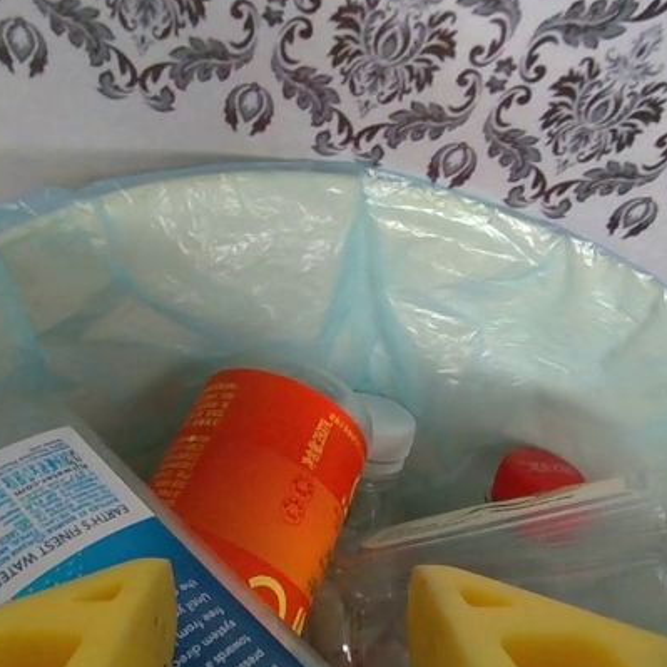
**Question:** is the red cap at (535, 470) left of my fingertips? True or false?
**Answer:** false

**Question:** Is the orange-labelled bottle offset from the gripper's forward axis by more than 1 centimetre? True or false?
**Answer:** true

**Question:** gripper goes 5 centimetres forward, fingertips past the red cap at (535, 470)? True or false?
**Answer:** false

